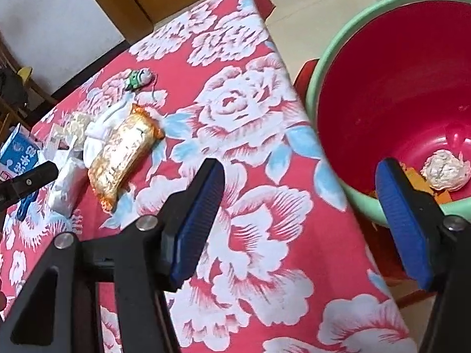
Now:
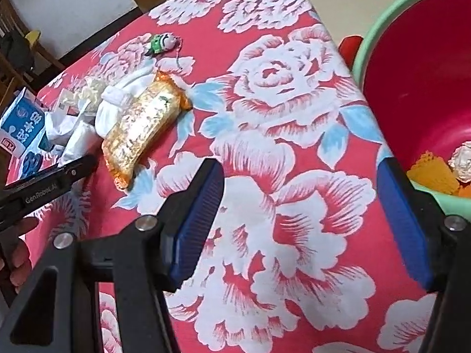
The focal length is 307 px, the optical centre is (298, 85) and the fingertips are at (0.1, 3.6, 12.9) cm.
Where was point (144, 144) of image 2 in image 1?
[125, 171]
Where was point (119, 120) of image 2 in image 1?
[102, 150]
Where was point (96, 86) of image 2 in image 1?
[82, 121]
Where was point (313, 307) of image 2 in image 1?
[262, 305]
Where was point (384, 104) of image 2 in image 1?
[341, 123]
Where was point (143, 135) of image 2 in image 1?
[123, 163]
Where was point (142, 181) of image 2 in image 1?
[124, 203]
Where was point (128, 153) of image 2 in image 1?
[111, 179]
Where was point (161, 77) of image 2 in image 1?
[137, 110]
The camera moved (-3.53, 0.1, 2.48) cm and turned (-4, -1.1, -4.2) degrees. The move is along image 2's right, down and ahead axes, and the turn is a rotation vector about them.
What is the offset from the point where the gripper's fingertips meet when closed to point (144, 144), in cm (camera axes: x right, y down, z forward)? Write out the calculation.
Same point in image 1: (125, 171)
Lens distortion: too large to triangulate
Depth by eye ≈ 23.2 cm
Right of the camera ≈ -13.0 cm
Down from the camera ≈ 5.0 cm
From the fingertips = (right, down, depth) − fingertips = (-13.0, 5.0, 23.2) − (0.1, 3.6, 12.9) = (-13.1, 1.4, 10.3) cm
Is that point where the fingertips would close? no
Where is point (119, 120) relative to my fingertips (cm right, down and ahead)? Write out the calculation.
Same point in image 1: (102, 150)
Lens distortion: too large to triangulate
Depth by eye ≈ 24.5 cm
Right of the camera ≈ -16.4 cm
Down from the camera ≈ 3.2 cm
From the fingertips = (right, down, depth) − fingertips = (-16.4, 3.2, 24.5) − (0.1, 3.6, 12.9) = (-16.5, -0.4, 11.6) cm
Is that point where the fingertips would close? no
